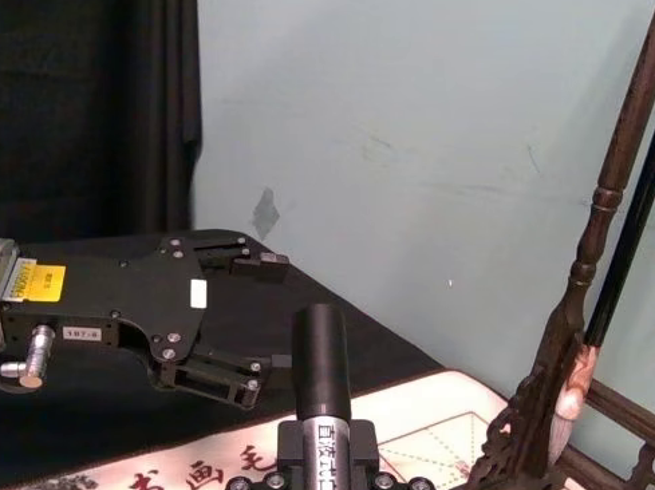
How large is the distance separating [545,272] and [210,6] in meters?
0.670

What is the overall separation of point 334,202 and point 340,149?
0.062 meters

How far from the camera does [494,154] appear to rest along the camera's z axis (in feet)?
1.458

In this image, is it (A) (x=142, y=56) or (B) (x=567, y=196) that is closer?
(B) (x=567, y=196)

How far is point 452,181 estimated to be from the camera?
0.481 meters

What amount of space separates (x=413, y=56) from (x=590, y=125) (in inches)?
7.36

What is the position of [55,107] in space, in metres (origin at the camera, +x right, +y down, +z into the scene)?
(-0.417, -0.211, 0.795)

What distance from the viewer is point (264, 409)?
0.396 metres

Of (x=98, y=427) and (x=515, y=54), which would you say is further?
(x=515, y=54)

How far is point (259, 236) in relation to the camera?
2.497 feet

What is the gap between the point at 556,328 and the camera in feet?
0.944

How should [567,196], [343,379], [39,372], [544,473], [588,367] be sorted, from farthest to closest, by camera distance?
[567,196] → [544,473] → [588,367] → [39,372] → [343,379]

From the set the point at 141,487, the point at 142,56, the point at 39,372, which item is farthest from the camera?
the point at 142,56

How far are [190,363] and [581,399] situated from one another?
199 millimetres

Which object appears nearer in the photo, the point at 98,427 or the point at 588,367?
the point at 588,367

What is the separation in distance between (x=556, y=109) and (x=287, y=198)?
1.218 feet

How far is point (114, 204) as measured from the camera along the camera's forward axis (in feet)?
2.953

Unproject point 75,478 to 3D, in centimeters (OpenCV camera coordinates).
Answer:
(-15.5, 14.4, 30.9)

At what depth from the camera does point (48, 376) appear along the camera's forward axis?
39.7 centimetres

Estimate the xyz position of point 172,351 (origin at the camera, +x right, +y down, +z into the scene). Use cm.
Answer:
(-7.4, 5.1, 24.6)

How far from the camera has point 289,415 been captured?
39.2 cm

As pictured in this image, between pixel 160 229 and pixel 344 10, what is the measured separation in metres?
0.489

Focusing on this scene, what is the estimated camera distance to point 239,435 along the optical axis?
36.3 centimetres
